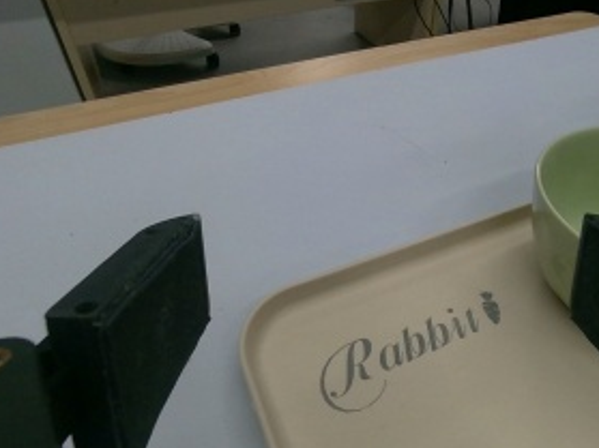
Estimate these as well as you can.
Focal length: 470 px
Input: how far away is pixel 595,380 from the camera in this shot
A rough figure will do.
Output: 200 millimetres
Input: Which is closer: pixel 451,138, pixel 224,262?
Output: Pixel 224,262
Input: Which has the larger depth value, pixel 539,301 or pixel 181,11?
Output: Pixel 181,11
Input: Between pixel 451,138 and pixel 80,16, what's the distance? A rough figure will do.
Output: 1218 millimetres
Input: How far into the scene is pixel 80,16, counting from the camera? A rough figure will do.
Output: 1243 millimetres
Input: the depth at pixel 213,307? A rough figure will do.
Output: 249 millimetres
